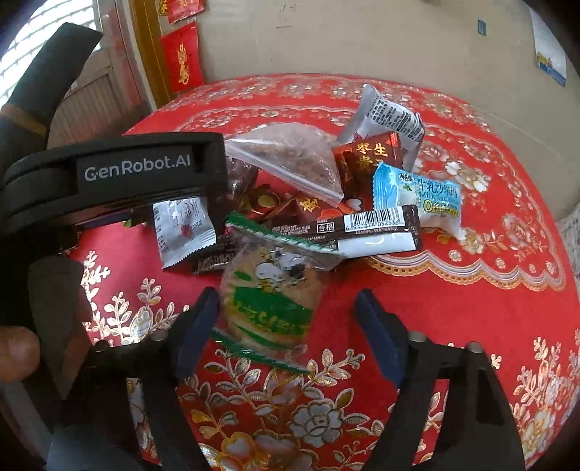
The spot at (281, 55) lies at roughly 48.9cm from the camera.
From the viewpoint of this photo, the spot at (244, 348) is 10.3cm away.
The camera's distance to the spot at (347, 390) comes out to 9.2cm.
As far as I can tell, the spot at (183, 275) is 14.3cm from the camera.
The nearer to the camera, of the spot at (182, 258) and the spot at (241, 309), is the spot at (241, 309).
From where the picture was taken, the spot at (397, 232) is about 10.4cm away.
